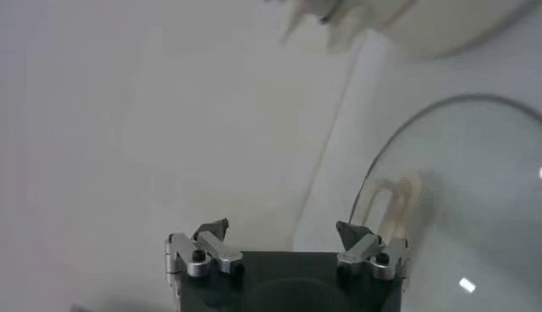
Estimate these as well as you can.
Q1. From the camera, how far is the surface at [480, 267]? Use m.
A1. 0.215

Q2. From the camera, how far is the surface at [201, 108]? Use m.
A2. 0.626

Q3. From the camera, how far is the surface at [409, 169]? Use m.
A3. 0.323

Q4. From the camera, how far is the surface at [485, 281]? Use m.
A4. 0.209

